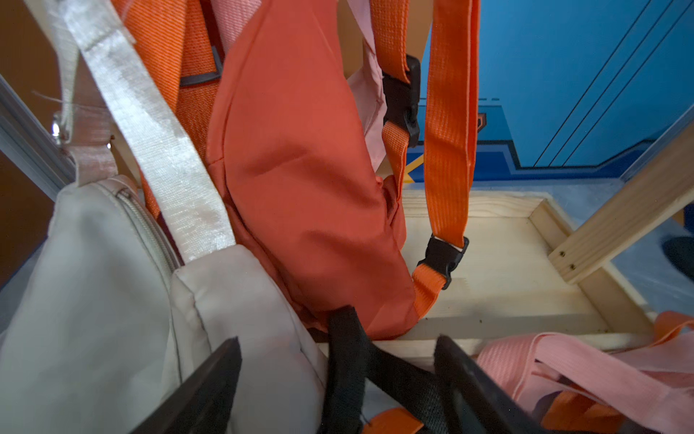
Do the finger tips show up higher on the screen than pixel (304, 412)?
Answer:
yes
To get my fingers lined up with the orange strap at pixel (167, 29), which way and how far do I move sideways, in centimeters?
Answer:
left by 8.9
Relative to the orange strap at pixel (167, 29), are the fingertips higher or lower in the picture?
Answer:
lower
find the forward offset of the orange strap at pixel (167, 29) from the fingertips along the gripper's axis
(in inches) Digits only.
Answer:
3.5
